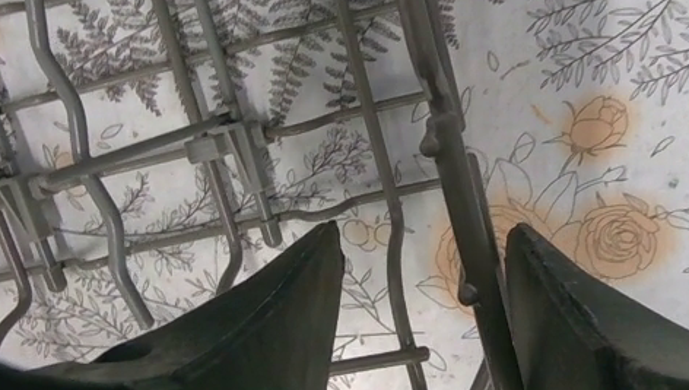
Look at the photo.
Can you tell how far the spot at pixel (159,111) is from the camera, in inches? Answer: 8.7 inches
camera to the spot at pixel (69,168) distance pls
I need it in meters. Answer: 0.235 meters
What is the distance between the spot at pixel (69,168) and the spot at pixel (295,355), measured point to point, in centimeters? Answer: 16.3 centimeters
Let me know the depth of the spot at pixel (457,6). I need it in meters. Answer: 0.191 meters
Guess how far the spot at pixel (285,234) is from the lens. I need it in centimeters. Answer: 22.5 centimeters
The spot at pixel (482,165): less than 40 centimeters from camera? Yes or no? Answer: yes
